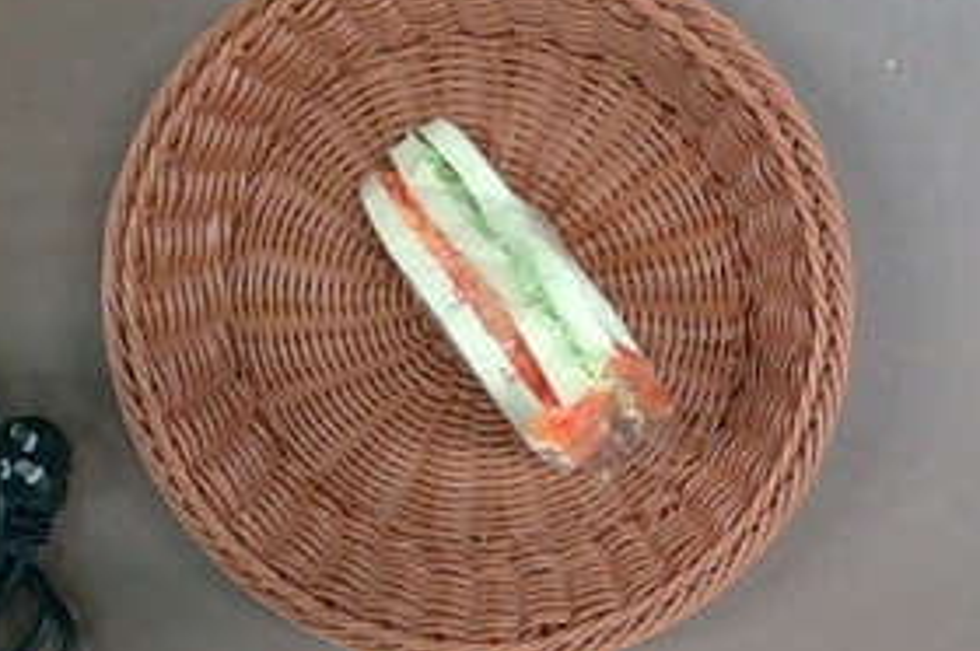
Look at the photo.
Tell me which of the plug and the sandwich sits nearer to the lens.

Closer: the sandwich

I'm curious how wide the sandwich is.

I'd put it at 52 millimeters.

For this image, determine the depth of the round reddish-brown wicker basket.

Looks like 573 millimeters.

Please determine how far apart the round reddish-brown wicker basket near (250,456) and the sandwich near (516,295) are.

Around 160 millimeters.

